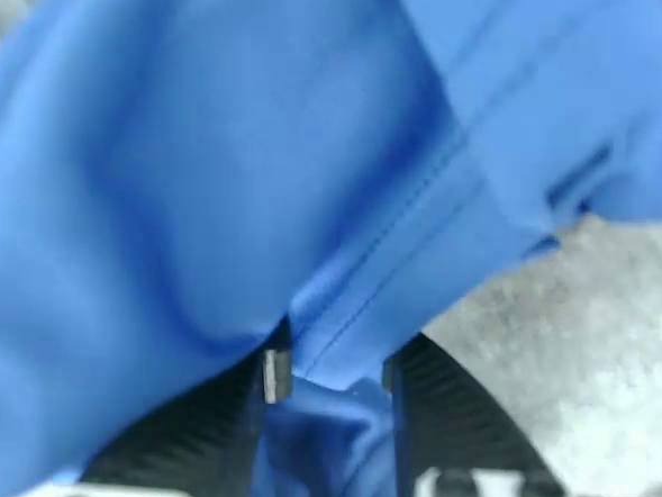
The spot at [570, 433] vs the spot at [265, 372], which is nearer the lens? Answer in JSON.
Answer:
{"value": "spot at [265, 372]"}
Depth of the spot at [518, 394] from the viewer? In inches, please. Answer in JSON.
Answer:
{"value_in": 6.1}
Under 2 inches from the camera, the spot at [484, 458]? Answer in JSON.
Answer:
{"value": false}
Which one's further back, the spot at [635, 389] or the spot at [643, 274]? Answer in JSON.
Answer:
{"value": "spot at [635, 389]"}
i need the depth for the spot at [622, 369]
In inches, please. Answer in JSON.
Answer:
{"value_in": 6.1}
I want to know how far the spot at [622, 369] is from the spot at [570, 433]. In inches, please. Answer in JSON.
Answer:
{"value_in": 1.1}
